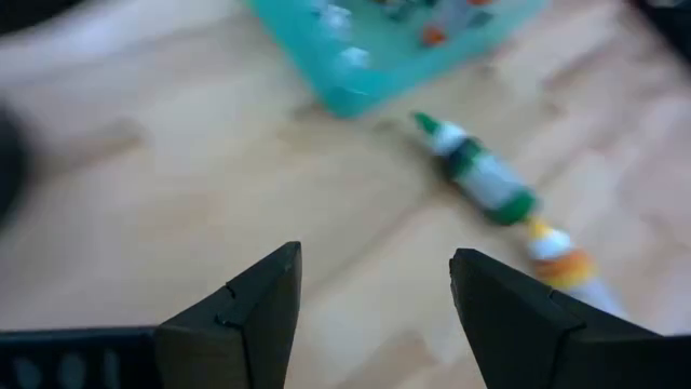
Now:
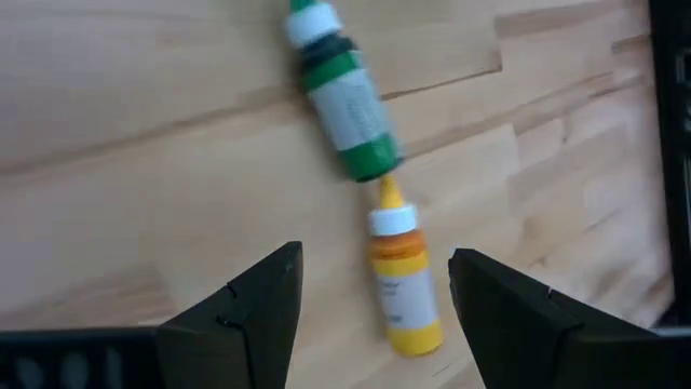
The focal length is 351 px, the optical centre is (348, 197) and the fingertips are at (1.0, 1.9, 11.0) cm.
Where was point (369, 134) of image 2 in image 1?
[508, 190]
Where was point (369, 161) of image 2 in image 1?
[511, 208]
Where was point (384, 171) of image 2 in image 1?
[524, 211]
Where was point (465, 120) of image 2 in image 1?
[558, 158]
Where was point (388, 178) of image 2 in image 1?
[530, 218]
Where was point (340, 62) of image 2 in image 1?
[470, 152]
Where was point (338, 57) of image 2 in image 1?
[469, 150]
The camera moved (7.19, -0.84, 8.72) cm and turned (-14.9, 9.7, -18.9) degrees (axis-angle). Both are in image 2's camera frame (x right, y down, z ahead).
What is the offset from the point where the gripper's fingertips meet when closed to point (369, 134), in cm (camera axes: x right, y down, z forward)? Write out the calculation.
In image 1: (508, 190)
Lens distortion: small
With the camera's turn undone = (508, 190) rotated by (14.9, -9.7, 18.9) degrees = (453, 143)
Parallax in x = 453 - 369 = 84 px
Pixels from centre = 453 - 348 = 105 px
Depth = (focal length × move right - pixels from centre × move ahead) / parallax = (351 × 7.19 - 105 × 8.72) / 84 = (2523.69 - 915.6) / 84 = 1608.09 / 84 = 19.1 cm
Right of the camera = (x - centre x) × depth / focal length = (369 - 348) × 19.1 / 351 = 1.1 cm
Down from the camera = (y - centre y) × depth / focal length = (134 - 197) × 19.1 / 351 = -3.4 cm
Offset = (right, down, depth) - fingertips = (1.1, -3.4, 19.1) - (1.0, 1.9, 11.0) = (0.1, -5.3, 8.1) cm
Between the fingers? no
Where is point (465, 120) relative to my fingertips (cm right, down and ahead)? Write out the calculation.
In image 1: (558, 158)
Lens distortion: small
With the camera's turn undone = (558, 158) rotated by (14.9, -9.7, 18.9) degrees = (506, 129)
Parallax in x = 506 - 465 = 41 px
Pixels from centre = 506 - 348 = 158 px
Depth = (focal length × move right - pixels from centre × move ahead) / parallax = (351 × 7.19 - 158 × 8.72) / 41 = (2523.69 - 1377.76) / 41 = 1145.93 / 41 = 27.9 cm
Right of the camera = (x - centre x) × depth / focal length = (465 - 348) × 27.9 / 351 = 9.3 cm
Down from the camera = (y - centre y) × depth / focal length = (120 - 197) × 27.9 / 351 = -6.1 cm
Offset = (right, down, depth) - fingertips = (9.3, -6.1, 27.9) - (1.0, 1.9, 11.0) = (8.3, -8.0, 16.9) cm
Between the fingers? no
